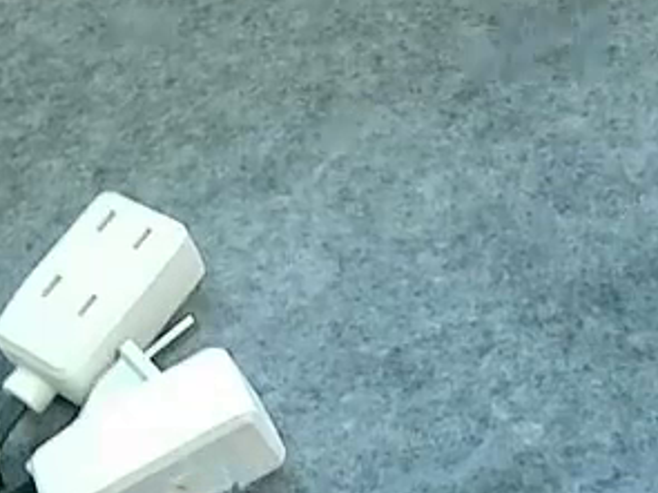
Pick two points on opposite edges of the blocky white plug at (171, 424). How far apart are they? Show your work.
Real span ≈ 5.1 cm
Opposite edges: (39, 489), (251, 385)
Span in pixels = √((251 - 39)² + (489 - 385)²) = 236 px
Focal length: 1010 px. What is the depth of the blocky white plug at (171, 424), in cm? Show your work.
Distance = focal length · real span / span in pixels = 1010 · 5.1 / 236 = 21.8 cm
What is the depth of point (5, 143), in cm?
32.0
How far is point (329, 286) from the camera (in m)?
0.283
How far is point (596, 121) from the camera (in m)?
0.293
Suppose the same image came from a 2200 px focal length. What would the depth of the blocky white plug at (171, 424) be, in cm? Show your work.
Distance = focal length · real span / span in pixels = 2200 · 5.1 / 236 = 47.5 cm
